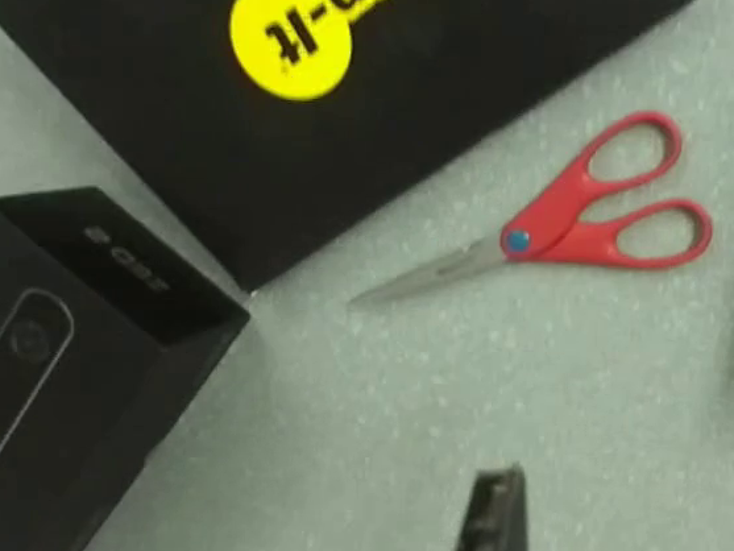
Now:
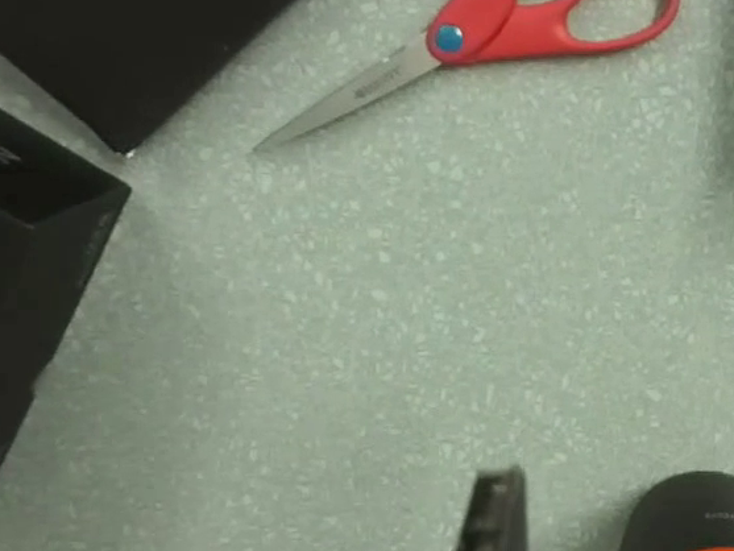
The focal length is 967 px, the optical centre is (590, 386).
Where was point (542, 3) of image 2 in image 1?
[598, 222]
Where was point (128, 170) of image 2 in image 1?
[250, 302]
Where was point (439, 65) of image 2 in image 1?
[508, 259]
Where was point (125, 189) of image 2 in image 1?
[246, 315]
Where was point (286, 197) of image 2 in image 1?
[371, 340]
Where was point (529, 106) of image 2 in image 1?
[578, 298]
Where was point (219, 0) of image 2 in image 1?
[342, 188]
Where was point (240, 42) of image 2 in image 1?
[354, 220]
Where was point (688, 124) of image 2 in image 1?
[709, 333]
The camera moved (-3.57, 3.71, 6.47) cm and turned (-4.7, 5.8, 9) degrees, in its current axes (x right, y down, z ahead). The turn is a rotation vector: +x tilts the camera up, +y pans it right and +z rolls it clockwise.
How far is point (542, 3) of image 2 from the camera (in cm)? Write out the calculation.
Same point in image 1: (598, 222)
Lens distortion: small
Without the rotation = (598, 222) rotated by (4.7, -5.8, -9) degrees = (467, 147)
Shift in y = 147 − 3 = 144 px
Pixels from centre = 147 − 386 = -239 px
Depth = (focal length × move down − pixels from centre × move ahead) ÷ shift = (967 × 3.71 − (-239) × 6.47) ÷ 144 = (3587.57 − (-1546.33)) ÷ 144 = 5133.9 ÷ 144 = 35.7 cm
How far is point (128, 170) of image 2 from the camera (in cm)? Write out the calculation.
Same point in image 1: (250, 302)
Lens distortion: small
Without the rotation = (250, 302) rotated by (4.7, -5.8, -9) degrees = (116, 281)
Shift in y = 281 − 170 = 111 px
Pixels from centre = 281 − 386 = -105 px
Depth = (focal length × move down − pixels from centre × move ahead) ÷ shift = (967 × 3.71 − (-105) × 6.47) ÷ 111 = (3587.57 − (-679.35)) ÷ 111 = 4266.92 ÷ 111 = 38.4 cm
